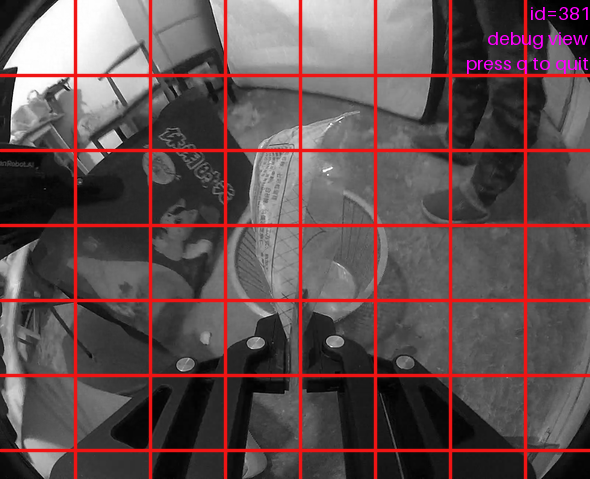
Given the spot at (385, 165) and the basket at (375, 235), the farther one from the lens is the spot at (385, 165).
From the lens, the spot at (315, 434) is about 0.348 metres away.
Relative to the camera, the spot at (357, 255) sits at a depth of 0.425 metres.
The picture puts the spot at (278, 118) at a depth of 0.970 metres.
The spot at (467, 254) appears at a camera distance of 0.455 metres.
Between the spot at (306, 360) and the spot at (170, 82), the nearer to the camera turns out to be the spot at (306, 360).
